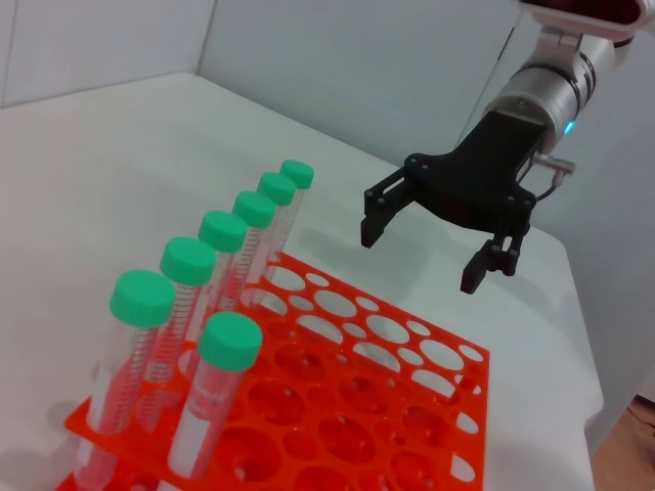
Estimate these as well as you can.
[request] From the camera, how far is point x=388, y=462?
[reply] About 28.6 cm.
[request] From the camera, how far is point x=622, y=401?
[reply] About 97.1 cm.
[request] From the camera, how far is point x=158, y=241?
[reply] About 48.0 cm.
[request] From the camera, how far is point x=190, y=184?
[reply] About 59.1 cm.
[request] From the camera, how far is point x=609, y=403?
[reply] About 97.7 cm.
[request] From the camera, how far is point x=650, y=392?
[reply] About 207.5 cm.
